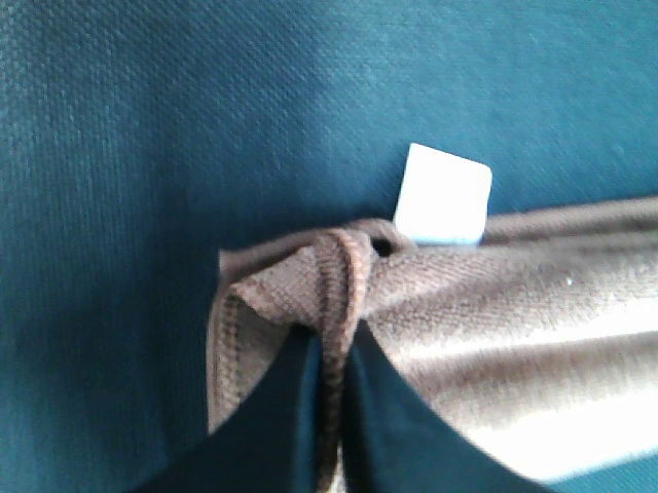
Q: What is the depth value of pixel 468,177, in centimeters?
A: 15.6 centimeters.
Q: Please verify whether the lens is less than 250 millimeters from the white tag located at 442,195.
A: Yes.
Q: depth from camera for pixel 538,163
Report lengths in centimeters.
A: 16.4 centimeters.
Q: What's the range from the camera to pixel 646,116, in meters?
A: 0.174 meters.
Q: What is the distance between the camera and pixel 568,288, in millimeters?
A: 151 millimeters.
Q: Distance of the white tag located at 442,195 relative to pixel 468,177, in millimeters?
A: 10 millimeters.
